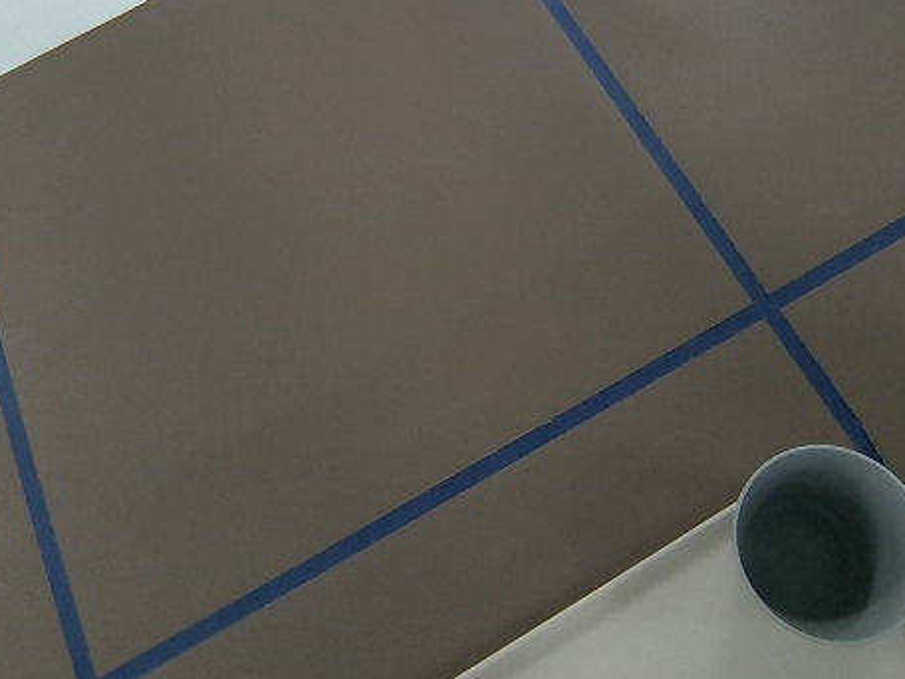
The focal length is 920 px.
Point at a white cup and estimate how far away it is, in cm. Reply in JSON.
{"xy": [830, 537], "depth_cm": 44.3}
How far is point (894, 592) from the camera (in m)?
0.390
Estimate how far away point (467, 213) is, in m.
0.544
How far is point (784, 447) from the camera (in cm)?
46.7
